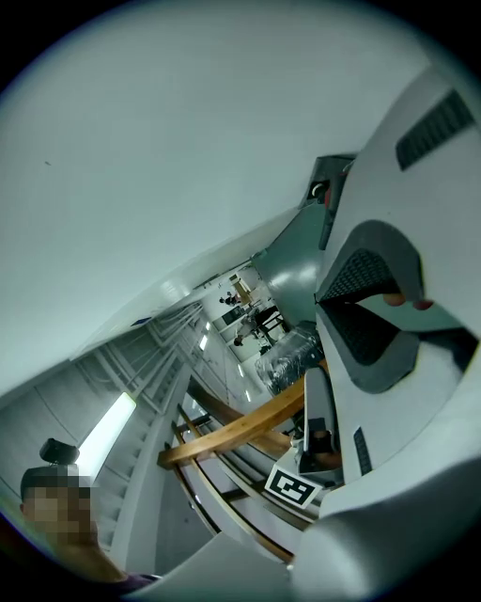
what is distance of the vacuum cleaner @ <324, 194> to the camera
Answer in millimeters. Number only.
425
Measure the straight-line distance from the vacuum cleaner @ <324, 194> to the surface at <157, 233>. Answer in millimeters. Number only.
601
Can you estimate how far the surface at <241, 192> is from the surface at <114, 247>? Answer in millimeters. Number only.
391
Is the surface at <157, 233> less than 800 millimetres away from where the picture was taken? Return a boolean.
true
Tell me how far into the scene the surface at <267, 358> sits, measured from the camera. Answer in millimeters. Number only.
1846
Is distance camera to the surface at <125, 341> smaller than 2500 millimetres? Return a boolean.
true
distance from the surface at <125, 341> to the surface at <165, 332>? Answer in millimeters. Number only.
931
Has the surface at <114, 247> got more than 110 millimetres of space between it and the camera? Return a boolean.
true
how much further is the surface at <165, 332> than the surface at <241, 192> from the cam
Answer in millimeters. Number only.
2202
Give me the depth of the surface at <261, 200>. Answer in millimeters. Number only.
504
